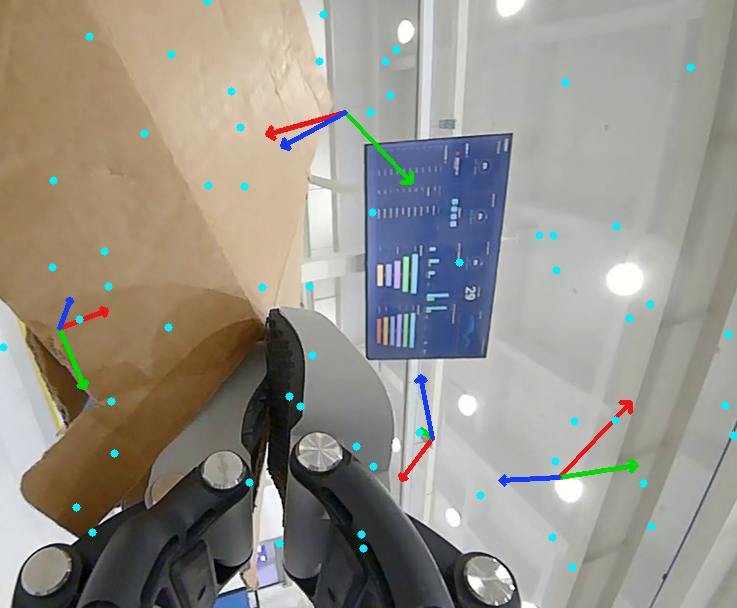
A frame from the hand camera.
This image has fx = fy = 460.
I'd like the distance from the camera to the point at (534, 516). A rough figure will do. I'd estimate 17 ft.
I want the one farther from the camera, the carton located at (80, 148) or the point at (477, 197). The point at (477, 197) lies farther out.
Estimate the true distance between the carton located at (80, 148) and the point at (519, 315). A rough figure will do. Around 16 ft.
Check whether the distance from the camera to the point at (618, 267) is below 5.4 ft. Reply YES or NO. NO.
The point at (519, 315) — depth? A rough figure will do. 16 ft, roughly.
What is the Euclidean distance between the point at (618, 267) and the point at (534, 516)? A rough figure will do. Around 10 ft.
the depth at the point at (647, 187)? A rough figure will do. Estimated at 12 ft.
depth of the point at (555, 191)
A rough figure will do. Roughly 14 ft from the viewpoint.
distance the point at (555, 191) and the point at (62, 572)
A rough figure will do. Just about 15 ft.
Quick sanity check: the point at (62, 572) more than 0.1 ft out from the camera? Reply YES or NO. YES.
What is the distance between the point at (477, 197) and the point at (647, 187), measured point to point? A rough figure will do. Close to 5 ft.
